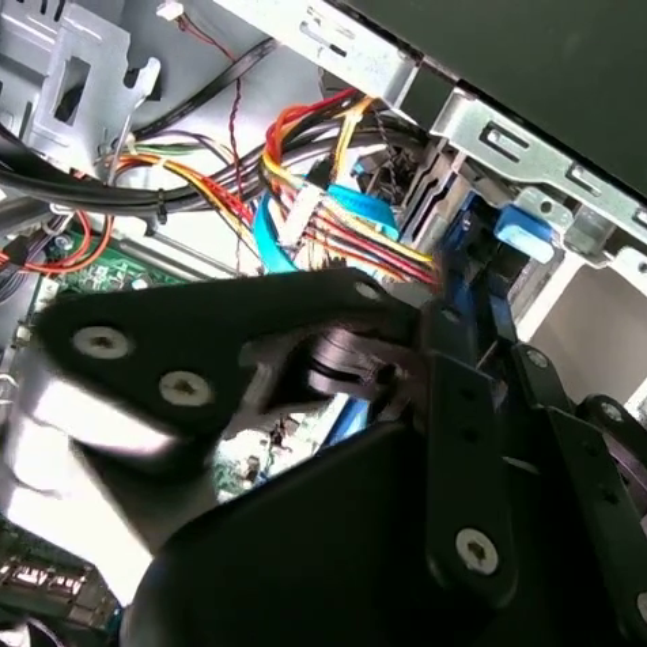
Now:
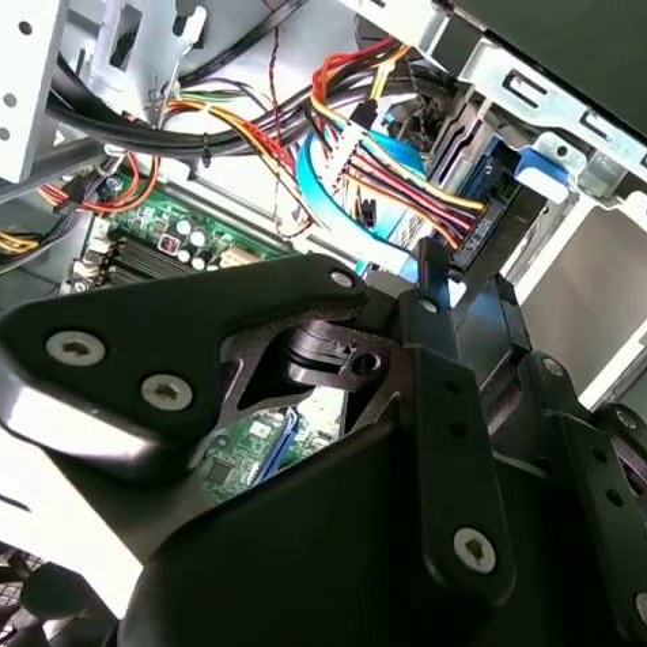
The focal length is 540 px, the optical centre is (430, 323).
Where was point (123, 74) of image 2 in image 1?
[69, 128]
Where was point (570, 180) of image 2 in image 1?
[554, 236]
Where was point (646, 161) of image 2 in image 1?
[637, 216]
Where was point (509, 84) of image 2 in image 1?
[486, 138]
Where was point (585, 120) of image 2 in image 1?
[570, 174]
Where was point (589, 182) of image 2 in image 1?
[575, 239]
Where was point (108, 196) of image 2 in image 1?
[56, 255]
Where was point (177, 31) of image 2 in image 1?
[128, 84]
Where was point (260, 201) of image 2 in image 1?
[223, 258]
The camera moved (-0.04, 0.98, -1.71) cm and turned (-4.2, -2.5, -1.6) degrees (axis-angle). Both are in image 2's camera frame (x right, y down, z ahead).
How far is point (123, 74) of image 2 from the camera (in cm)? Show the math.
Same point in image 1: (69, 128)
Lens distortion: small
Without the rotation = (69, 128) rotated by (4.2, 2.5, 1.6) degrees = (98, 78)
Shift in x = 98 − 123 = -25 px
Pixels from centre = 98 − 430 = -332 px
Depth = (focal length × move right − pixels from centre × move ahead) / shift = (540 × (-0.04) − (-332) × (-1.71)) / (-25) = (-21.6 − 567.72) / (-25) = -589.32 / (-25) = 23.6 cm
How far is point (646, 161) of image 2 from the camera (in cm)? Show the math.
Same point in image 1: (637, 216)
Lens distortion: small
Without the rotation = (637, 216) rotated by (4.2, 2.5, 1.6) degrees = (672, 178)
Shift in x = 672 − 646 = 26 px
Pixels from centre = 672 − 430 = 242 px
Depth = (focal length × move right − pixels from centre × move ahead) / shift = (540 × (-0.04) − 242 × (-1.71)) / 26 = (-21.6 − (-413.82)) / 26 = 392.22 / 26 = 15.1 cm
